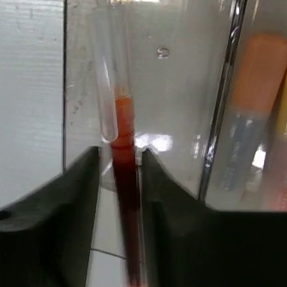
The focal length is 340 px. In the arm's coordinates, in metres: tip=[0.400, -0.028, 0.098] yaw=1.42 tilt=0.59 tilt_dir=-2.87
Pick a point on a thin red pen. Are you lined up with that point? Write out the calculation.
Thin red pen: at (125, 165)
Spot straight below the gripper: (119, 154)
Offset right in the picture ≈ 0.004 m
Offset up in the picture ≈ -0.002 m
Picture right, in the arm's axes = (cos(yaw), sin(yaw)) = (cos(1.42), sin(1.42)) = (0.150, 0.989)
Picture up, in the arm's axes = (-sin(yaw), cos(yaw)) = (-0.989, 0.150)
Move = offset right × picture right + offset up × picture up = 0.004 × (0.150, 0.989) + (-0.002) × (-0.989, 0.150) = (0.003, 0.004) m
New position = tip + move = (0.400, -0.028) + (0.003, 0.004) = (0.403, -0.024) m
Distance to move = √(0.003² + 0.004²) = 0.005 m
Lined up (within 0.02 m)? 0.005 < 0.02, so yes
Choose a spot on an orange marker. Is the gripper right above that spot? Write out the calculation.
Orange marker: at (254, 105)
Spot straight below the gripper: (119, 154)
Offset right in the picture ≈ 0.059 m
Offset up in the picture ≈ 0.008 m
Picture right, in the arm's axes = (cos(yaw), sin(yaw)) = (cos(1.42), sin(1.42)) = (0.150, 0.989)
Picture up, in the arm's axes = (-sin(yaw), cos(yaw)) = (-0.989, 0.150)
Move = offset right × picture right + offset up × picture up = 0.059 × (0.150, 0.989) + 0.008 × (-0.989, 0.150) = (0.001, 0.060) m
New position = tip + move = (0.400, -0.028) + (0.001, 0.060) = (0.401, 0.032) m
Distance to move = √(0.001² + 0.060²) = 0.060 m
Lined up (within 0.02 m)? 0.060 ≥ 0.02, so no
